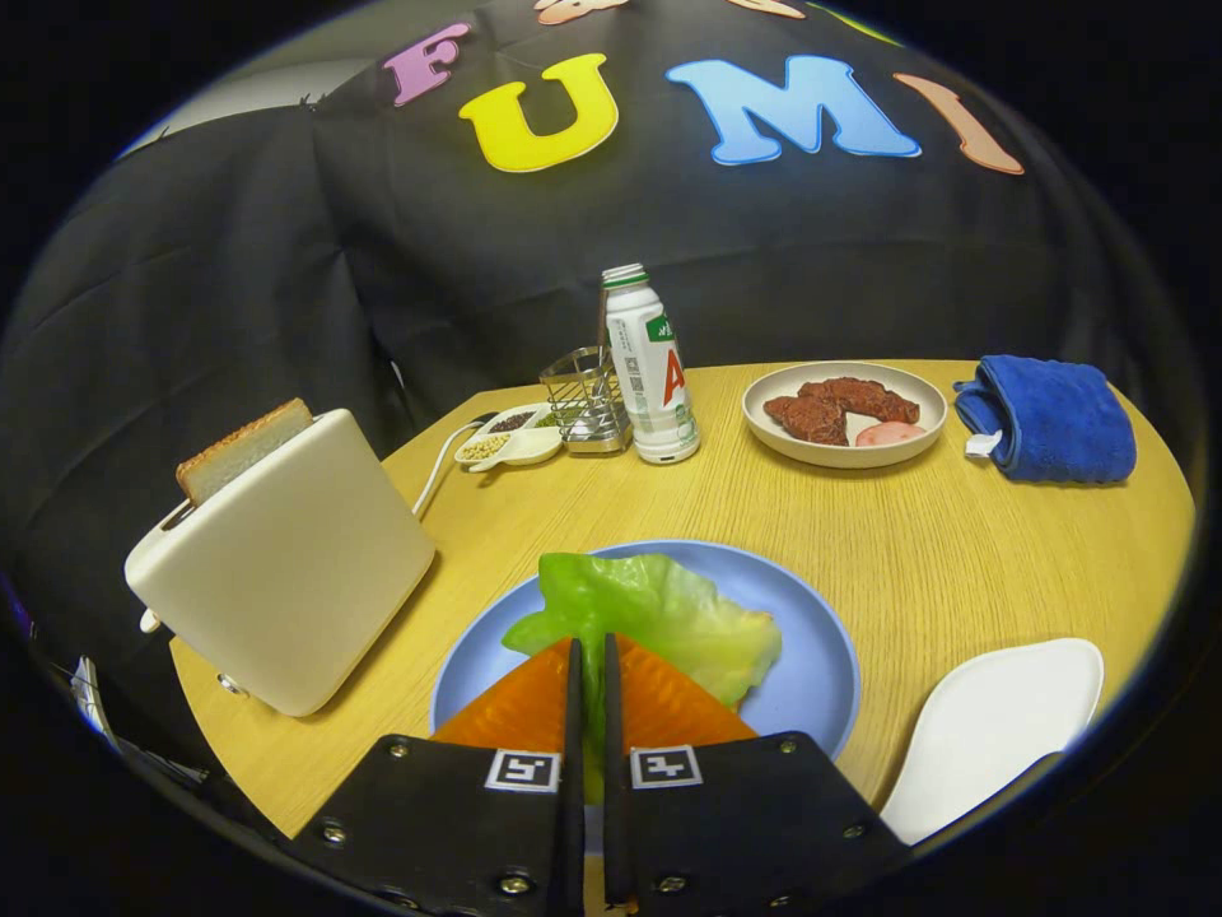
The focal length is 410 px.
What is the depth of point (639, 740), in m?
0.075
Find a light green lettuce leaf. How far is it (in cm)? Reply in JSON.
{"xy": [654, 611], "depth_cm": 15.5}
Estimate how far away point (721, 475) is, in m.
0.347
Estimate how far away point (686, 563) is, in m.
0.237
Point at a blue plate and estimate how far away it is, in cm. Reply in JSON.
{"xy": [814, 650], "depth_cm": 15.9}
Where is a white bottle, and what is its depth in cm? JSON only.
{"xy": [651, 369], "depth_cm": 34.0}
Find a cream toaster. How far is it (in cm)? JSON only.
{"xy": [298, 573], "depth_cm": 20.5}
